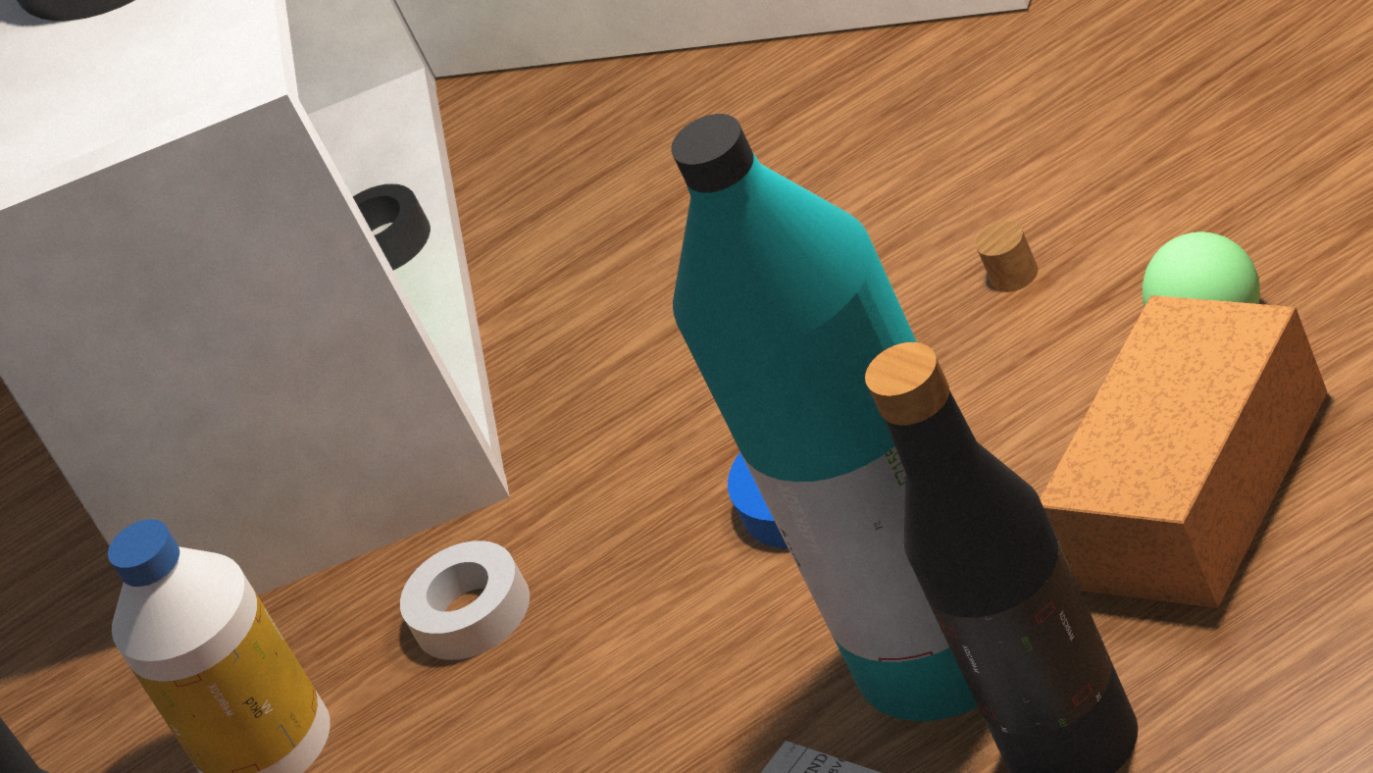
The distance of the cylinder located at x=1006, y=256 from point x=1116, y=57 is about seventeen centimetres.
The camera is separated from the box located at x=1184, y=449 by one hundred ninety-two centimetres.
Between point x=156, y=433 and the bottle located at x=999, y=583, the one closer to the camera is the bottle located at x=999, y=583.
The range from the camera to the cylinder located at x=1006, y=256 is two hundred eleven centimetres.
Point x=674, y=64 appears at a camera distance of two hundred thirty-six centimetres.
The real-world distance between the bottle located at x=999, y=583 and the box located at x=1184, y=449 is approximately sixteen centimetres.
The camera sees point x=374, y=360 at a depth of two hundred eight centimetres.
